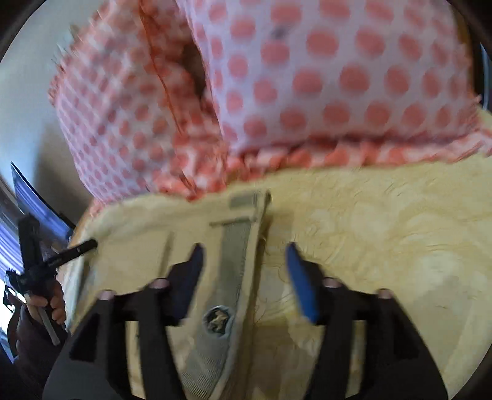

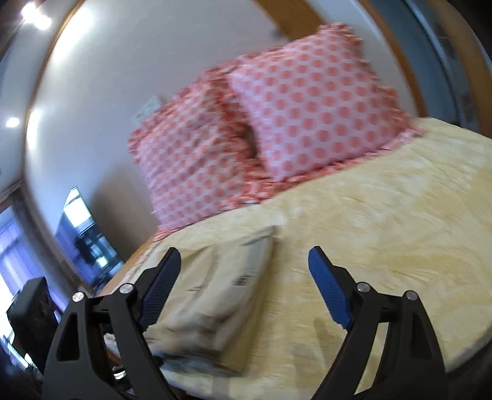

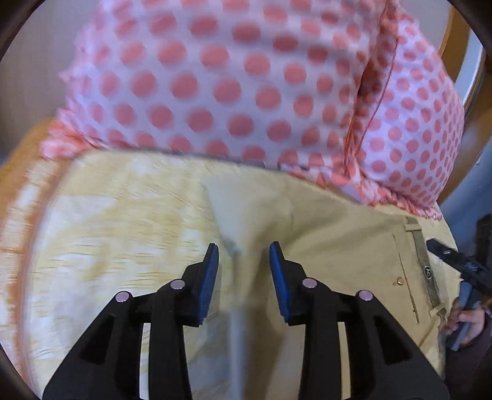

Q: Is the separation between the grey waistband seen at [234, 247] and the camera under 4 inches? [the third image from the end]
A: No
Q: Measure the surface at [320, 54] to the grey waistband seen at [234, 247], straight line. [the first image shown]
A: I get 6.8 inches.
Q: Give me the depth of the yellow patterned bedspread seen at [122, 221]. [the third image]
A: Depth: 5.6 inches.
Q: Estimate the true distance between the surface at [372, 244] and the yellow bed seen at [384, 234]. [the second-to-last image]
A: Around 0.8 inches, point to point.
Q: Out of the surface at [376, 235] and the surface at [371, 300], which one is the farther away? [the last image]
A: The surface at [376, 235], by depth.
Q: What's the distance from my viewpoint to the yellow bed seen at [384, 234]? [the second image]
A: Its depth is about 6.3 inches.
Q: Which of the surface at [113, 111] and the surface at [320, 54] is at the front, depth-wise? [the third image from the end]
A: Going with the surface at [320, 54].
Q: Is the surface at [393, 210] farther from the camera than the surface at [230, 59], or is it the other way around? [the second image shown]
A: The surface at [230, 59], it's more distant.
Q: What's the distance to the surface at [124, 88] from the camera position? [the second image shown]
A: It's about 24.2 inches away.
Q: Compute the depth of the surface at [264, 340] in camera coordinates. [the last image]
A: It's roughly 4.3 inches from the lens.
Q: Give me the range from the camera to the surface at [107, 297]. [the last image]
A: The depth is 3.9 inches.
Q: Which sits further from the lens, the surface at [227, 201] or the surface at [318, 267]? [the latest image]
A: My answer is the surface at [227, 201].
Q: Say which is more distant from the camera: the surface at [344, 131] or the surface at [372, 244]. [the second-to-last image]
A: Looks like the surface at [344, 131].
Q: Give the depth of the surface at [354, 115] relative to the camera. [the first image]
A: It's about 5.6 inches away.
